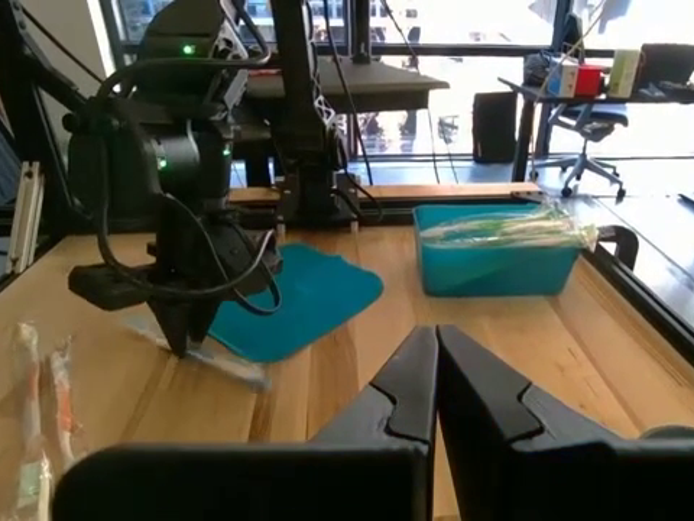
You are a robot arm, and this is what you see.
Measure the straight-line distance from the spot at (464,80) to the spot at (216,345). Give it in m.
3.358 metres
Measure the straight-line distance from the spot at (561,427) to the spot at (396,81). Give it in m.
1.098 metres
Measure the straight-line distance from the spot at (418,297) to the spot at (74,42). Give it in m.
3.463 metres
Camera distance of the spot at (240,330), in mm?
492 millimetres
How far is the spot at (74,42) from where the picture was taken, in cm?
313.7 centimetres
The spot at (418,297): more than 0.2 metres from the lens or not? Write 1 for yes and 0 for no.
1
